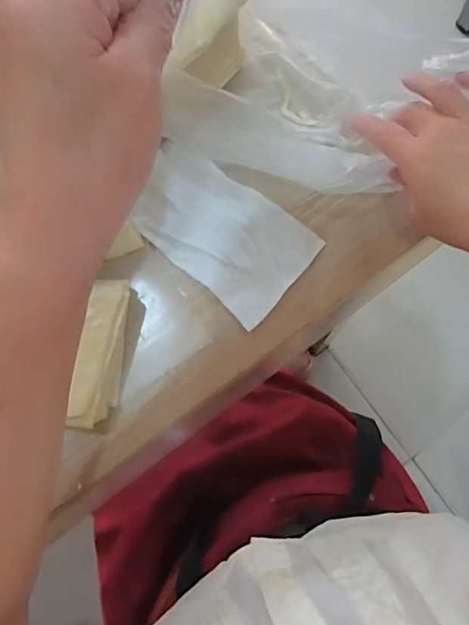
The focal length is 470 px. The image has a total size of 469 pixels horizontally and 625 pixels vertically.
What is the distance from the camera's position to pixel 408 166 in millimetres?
292

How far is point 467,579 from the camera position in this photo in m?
0.232

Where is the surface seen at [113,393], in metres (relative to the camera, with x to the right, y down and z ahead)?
(-0.085, 0.055, 0.351)

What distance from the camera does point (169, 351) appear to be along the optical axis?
1.188 ft

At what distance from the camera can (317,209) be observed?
379mm

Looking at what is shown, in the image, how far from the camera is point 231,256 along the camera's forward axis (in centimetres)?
36.4

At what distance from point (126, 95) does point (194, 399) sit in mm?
241

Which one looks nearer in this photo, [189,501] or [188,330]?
[188,330]

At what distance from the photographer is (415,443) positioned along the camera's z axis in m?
1.096

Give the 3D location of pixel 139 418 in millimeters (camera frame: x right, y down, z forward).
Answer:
(-66, 73, 351)

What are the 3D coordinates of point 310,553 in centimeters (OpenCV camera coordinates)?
(4.8, 14.6, 30.3)

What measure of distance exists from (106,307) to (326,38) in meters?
1.717

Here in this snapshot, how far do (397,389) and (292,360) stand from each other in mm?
295

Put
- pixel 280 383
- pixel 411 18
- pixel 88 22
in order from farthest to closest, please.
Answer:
1. pixel 411 18
2. pixel 280 383
3. pixel 88 22

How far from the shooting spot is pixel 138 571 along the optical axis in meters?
0.496

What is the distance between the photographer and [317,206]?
381 millimetres

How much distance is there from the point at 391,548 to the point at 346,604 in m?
0.046

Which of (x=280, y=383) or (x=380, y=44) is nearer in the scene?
(x=280, y=383)

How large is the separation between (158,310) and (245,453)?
22.7 cm

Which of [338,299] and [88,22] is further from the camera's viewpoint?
[338,299]

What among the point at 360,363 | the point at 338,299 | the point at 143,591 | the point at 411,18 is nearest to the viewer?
the point at 338,299

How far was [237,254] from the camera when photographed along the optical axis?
0.364 meters

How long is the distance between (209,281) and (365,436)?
0.276 m
